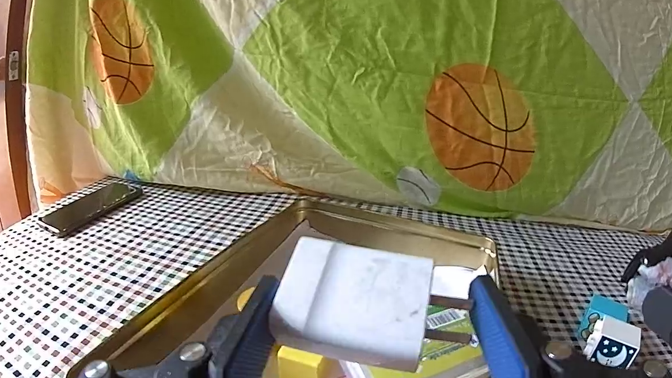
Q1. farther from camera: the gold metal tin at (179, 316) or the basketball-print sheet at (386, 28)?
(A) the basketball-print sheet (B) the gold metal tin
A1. A

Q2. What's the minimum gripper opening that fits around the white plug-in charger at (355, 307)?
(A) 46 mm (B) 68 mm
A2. A

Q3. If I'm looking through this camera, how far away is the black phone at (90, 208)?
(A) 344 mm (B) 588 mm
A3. A

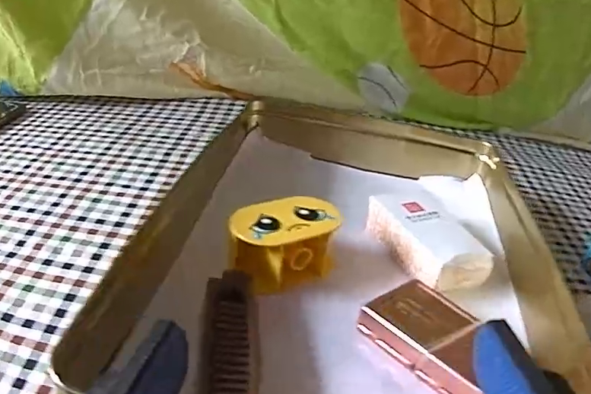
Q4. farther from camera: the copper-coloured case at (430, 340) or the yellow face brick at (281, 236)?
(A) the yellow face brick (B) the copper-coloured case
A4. A

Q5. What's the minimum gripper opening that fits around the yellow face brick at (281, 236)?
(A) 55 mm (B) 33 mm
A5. A

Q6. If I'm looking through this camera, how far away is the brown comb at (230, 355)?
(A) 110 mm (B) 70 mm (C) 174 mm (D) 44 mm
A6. C

